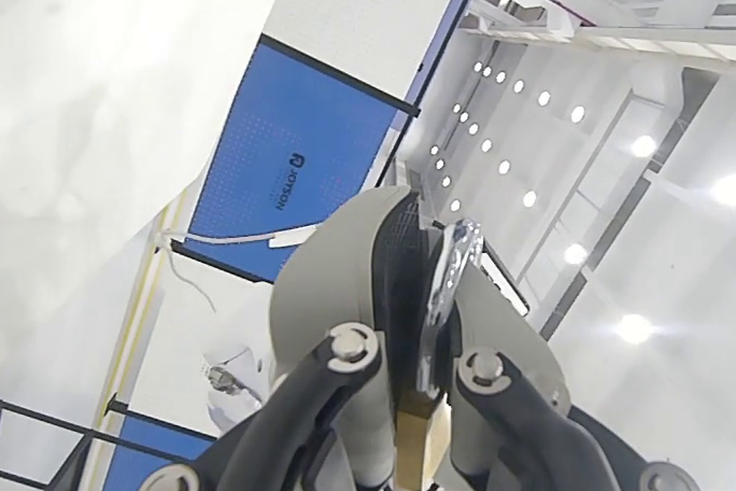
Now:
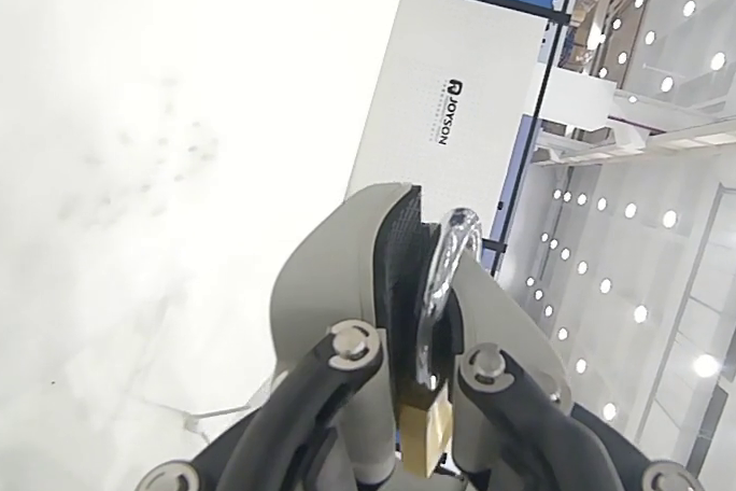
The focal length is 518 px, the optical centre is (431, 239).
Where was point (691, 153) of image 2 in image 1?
[613, 53]
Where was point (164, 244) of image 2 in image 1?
[59, 49]
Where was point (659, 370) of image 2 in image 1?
[533, 252]
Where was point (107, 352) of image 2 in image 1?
out of view
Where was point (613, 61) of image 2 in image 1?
out of view
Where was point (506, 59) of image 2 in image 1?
out of view
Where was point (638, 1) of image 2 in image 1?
out of view
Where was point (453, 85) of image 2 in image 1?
out of view
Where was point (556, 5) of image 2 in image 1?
out of view
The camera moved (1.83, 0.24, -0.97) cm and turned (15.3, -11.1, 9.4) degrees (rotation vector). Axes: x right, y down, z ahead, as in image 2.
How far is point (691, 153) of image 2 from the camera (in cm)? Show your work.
In image 1: (613, 53)
Lens distortion: small
With the camera's turn undone = (613, 53) rotated by (-15.3, 11.1, -9.4) degrees = (695, 154)
Parallax in x = 695 - 691 = 4 px, too small to triangulate
Depth by eye ≈ 570.9 cm
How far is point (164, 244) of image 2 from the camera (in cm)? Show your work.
In image 1: (59, 49)
Lens distortion: too large to triangulate
Depth by eye ≈ 29.5 cm
